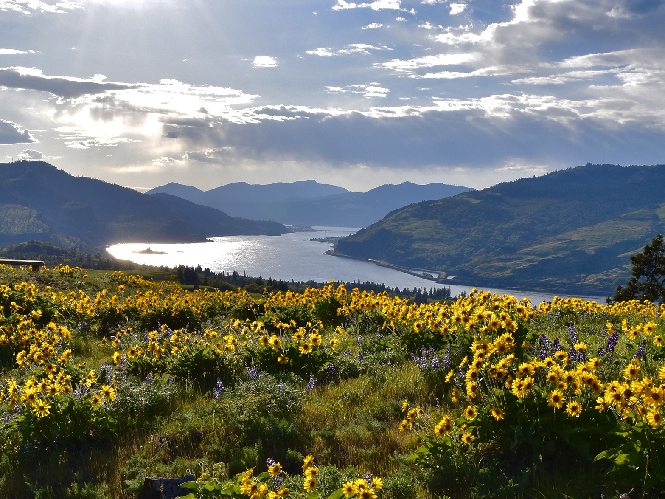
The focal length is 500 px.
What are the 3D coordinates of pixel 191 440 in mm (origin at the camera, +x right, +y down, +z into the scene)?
(-1625, 2202, 5721)

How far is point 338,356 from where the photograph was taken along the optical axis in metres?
8.49

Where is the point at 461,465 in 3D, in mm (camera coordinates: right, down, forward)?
(1148, 1935, 4475)

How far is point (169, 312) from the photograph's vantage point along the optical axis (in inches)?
485

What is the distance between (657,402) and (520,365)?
42.1 inches

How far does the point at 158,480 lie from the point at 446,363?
378cm

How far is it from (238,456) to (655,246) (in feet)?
140

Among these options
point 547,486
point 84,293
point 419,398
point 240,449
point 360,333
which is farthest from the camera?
point 84,293

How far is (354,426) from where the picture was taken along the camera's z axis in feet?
19.2

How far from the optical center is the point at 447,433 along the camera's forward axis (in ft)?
14.7

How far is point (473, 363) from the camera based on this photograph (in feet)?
15.6

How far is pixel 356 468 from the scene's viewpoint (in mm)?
4920

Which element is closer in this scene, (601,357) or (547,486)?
(547,486)

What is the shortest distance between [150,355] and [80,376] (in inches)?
61.6

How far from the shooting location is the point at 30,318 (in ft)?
34.5

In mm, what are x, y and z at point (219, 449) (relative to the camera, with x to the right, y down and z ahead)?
(-1231, 2173, 5409)

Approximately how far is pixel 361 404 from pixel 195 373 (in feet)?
9.06

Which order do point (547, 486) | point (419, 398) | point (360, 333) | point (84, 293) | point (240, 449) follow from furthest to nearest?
point (84, 293), point (360, 333), point (419, 398), point (240, 449), point (547, 486)

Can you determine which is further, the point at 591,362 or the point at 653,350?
the point at 653,350

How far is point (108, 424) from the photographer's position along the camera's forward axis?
5.78 meters

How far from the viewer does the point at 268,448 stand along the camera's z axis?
5.46 metres

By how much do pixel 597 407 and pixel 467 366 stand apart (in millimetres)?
2593
